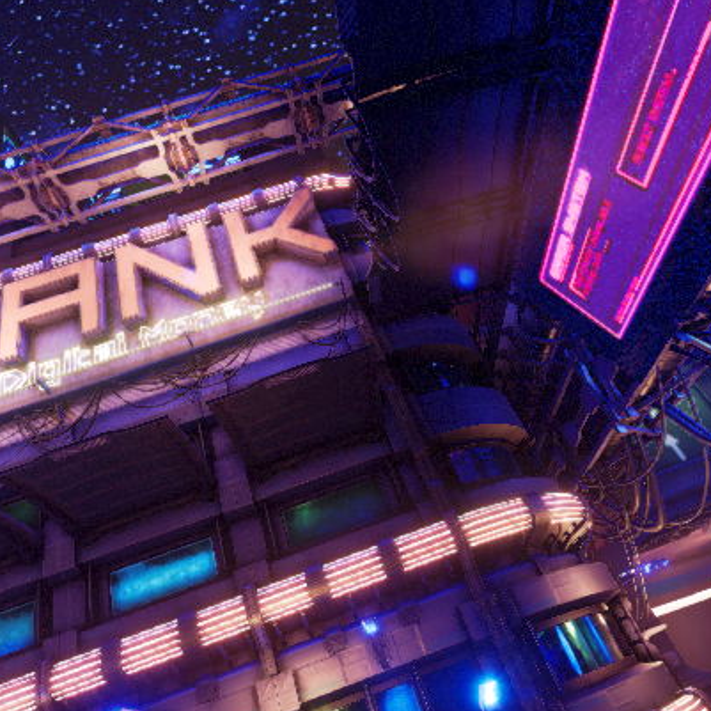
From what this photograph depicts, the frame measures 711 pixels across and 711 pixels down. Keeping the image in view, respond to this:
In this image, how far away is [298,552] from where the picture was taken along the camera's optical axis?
52.6 ft

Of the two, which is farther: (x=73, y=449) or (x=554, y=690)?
(x=554, y=690)

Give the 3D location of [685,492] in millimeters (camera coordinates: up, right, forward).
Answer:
(-8098, 20290, 38722)

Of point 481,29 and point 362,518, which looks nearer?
point 481,29

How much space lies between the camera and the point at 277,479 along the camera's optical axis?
1649 centimetres

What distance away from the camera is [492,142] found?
1353 centimetres

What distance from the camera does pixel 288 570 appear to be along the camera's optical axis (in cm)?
1530

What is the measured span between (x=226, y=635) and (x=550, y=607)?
7.59m

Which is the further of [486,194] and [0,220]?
[0,220]

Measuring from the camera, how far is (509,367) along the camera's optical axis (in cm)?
2276

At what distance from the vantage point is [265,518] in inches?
650

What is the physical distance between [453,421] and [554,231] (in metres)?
6.03

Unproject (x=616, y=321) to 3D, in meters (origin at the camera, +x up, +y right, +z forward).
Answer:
(0.95, 6.50, 14.90)

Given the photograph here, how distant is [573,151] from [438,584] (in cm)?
1072

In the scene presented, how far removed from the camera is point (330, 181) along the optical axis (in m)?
21.7

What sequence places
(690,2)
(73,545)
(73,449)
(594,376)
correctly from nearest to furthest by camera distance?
(690,2), (73,449), (73,545), (594,376)

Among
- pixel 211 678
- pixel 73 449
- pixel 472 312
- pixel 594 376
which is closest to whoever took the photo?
pixel 73 449

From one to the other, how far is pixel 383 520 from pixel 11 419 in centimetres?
1190

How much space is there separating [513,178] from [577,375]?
8.13 m

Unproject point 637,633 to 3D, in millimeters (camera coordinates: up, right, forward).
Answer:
(-7032, 7205, 16576)

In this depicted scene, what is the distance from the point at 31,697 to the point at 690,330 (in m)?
17.6

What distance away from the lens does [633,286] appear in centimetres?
1362

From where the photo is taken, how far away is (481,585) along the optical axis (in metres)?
14.6
